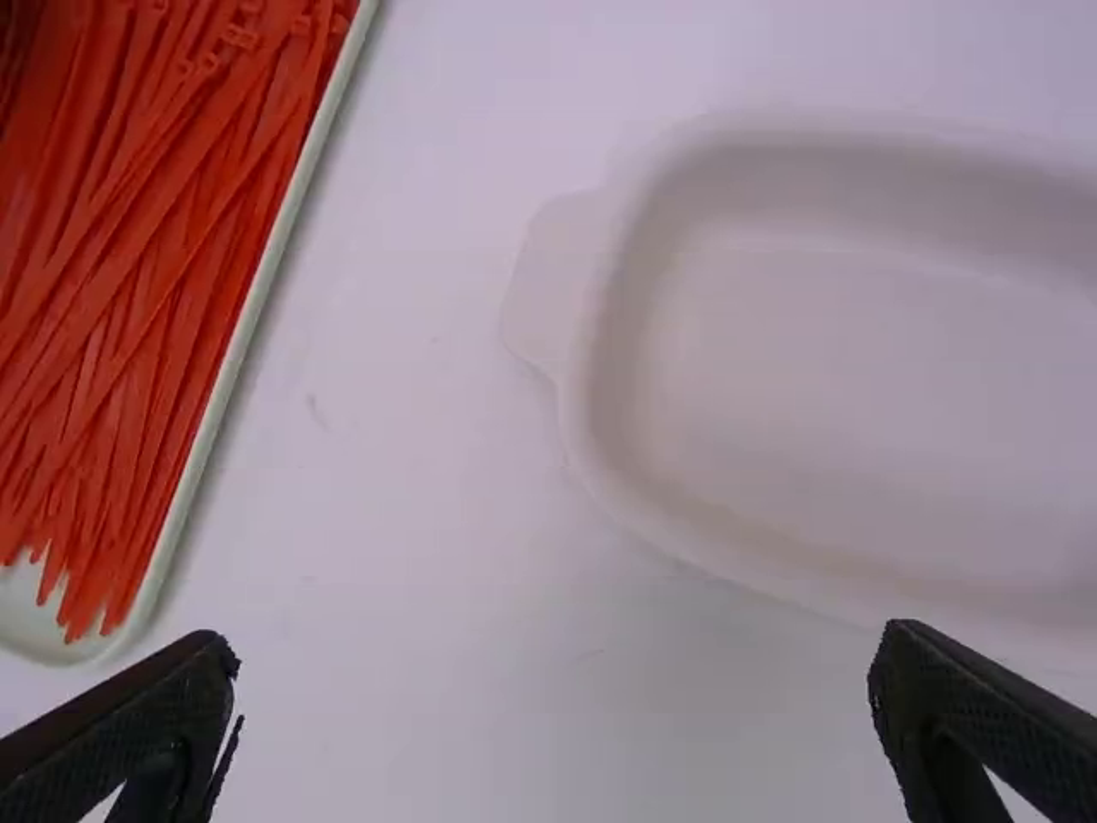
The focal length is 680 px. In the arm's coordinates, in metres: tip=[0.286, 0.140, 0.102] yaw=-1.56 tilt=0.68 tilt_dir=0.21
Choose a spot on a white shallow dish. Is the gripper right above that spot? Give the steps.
White shallow dish: at (813, 335)
Where the gripper would land: (624, 605)
Error right in the picture ~ 0.069 m
Error up in the picture ~ 0.091 m
Picture right, in the arm's axes = (cos(yaw), sin(yaw)) = (cos(-1.56), sin(-1.56)) = (0.011, -1.000)
Picture up, in the arm's axes = (-sin(yaw), cos(yaw)) = (1.000, 0.011)
Move = error right * picture right + error up * picture up = 0.069 * (0.011, -1.000) + 0.091 * (1.000, 0.011) = (0.092, -0.068) m
New position = tip + move = (0.286, 0.140) + (0.092, -0.068) = (0.378, 0.072) m
Distance to move = sqrt(0.092**2 + (-0.068)**2) = 0.114 m
Lined up (within 0.02 m)? 0.114 >= 0.02, so no
